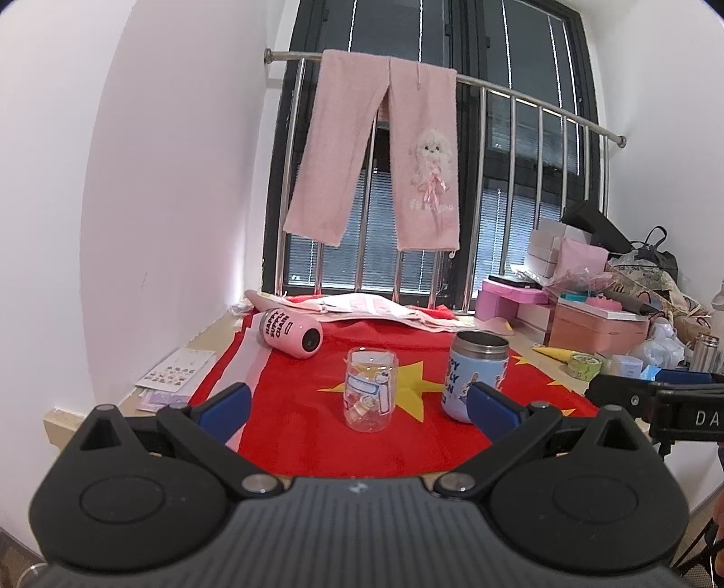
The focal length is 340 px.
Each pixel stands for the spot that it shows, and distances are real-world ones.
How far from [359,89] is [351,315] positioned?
719mm

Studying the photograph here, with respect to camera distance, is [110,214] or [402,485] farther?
[110,214]

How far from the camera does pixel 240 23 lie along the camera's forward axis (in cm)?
60.1

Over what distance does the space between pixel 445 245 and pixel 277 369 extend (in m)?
0.692

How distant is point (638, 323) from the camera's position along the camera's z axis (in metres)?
0.654

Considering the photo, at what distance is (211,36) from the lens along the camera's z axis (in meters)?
0.478

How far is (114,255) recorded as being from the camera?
366mm

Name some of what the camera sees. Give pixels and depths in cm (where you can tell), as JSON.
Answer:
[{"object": "clear glass cup", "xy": [370, 388]}, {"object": "blue cup", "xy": [475, 375]}, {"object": "pink cup", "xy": [289, 332], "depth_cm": 62.1}]

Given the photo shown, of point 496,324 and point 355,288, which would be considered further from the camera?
point 355,288

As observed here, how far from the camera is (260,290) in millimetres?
1187

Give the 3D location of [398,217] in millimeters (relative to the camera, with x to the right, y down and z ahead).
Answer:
(124, -275, 1029)

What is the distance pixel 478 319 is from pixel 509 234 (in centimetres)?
33.4

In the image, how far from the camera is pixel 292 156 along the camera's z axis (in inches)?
40.14

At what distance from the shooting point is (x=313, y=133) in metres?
0.950

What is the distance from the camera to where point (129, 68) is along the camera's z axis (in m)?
0.283

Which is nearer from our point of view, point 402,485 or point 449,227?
point 402,485

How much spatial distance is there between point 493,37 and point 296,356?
1.524m

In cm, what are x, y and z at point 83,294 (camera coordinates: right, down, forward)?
(-32.3, -1.4, 30.6)
